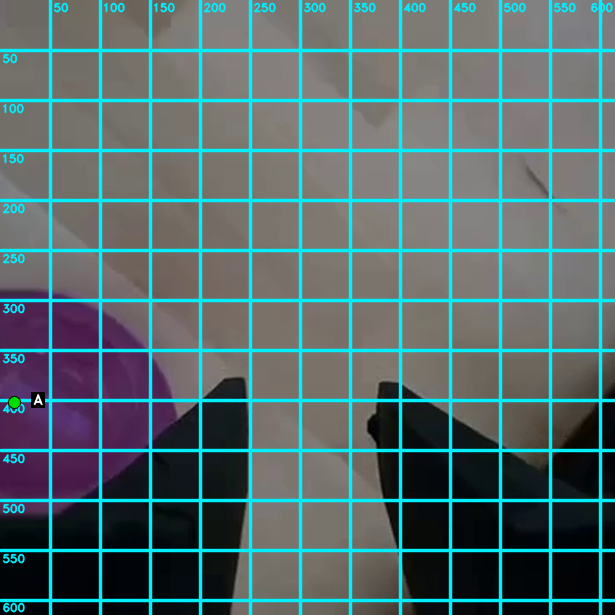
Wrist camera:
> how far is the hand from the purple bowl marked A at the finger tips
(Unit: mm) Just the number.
199
